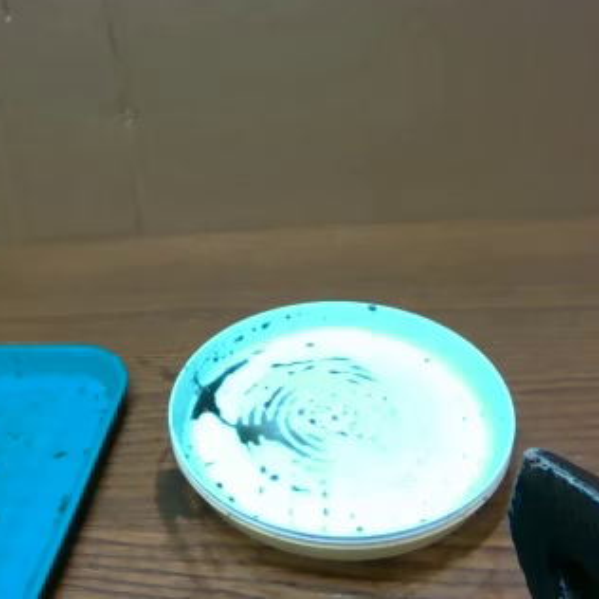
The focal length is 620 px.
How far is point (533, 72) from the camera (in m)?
0.535
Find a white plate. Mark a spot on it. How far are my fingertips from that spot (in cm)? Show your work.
Where the fingertips would meet: at (213, 481), depth: about 9.5 cm
White plate: at (344, 410), depth: about 35.1 cm
Forward = object depth - fingertip depth = 35.1 - 9.5 = 25.6 cm
Right of the fingertips: about 7.4 cm
Down from the fingertips: about 5.4 cm
Total distance = sqrt(forward^2 + right^2 + down^2) = sqrt(25.6^2 + 7.4^2 + 5.4^2) = 27.2 cm
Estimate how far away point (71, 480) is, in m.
0.339
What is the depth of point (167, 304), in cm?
51.0
